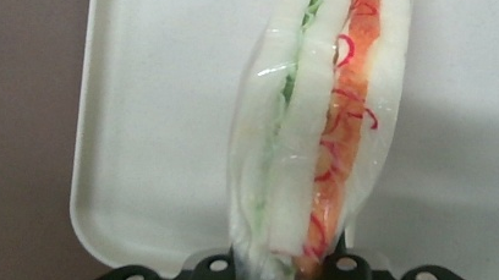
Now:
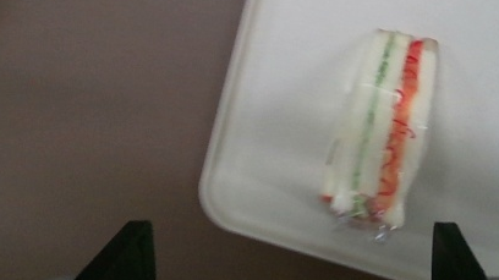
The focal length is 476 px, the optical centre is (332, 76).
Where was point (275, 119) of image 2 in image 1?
[168, 100]
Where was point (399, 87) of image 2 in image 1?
[344, 31]
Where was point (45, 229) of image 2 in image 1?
out of view
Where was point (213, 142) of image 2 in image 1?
[81, 145]
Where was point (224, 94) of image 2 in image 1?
[88, 73]
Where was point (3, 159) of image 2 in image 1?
out of view
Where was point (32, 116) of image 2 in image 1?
out of view
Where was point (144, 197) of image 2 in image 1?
out of view
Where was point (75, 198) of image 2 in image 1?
out of view
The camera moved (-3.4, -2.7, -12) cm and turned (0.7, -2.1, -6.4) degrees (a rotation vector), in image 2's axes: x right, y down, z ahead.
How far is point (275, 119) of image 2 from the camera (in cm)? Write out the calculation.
Same point in image 1: (168, 100)
Lens distortion: small
Corrected for the turn = (168, 100) rotated by (-0.7, 2.1, 6.4) degrees = (185, 88)
Shift in x = 185 − 275 = -90 px
Pixels from centre = 185 − 332 = -147 px
Depth = (focal length × move right − pixels from centre × move ahead) ÷ shift = (476 × (-3.4) − (-147) × (-12)) ÷ (-90) = (-1618.4 − 1764) ÷ (-90) = -3382.4 ÷ (-90) = 37.6 cm
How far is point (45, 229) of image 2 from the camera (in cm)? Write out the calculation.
Same point in image 1: out of view, so can't triangulate
Estimated depth ≈ 40.3 cm
